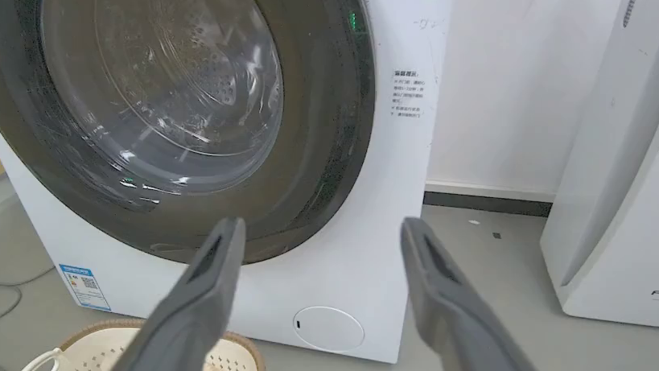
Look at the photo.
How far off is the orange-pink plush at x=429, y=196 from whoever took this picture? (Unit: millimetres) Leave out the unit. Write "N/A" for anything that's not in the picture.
N/A
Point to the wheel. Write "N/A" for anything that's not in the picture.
N/A
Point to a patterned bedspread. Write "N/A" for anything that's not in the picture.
N/A
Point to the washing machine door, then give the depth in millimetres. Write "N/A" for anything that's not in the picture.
x=332, y=162, 411 mm
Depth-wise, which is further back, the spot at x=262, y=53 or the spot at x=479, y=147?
spot at x=479, y=147
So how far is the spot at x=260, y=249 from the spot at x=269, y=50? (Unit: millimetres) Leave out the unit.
233
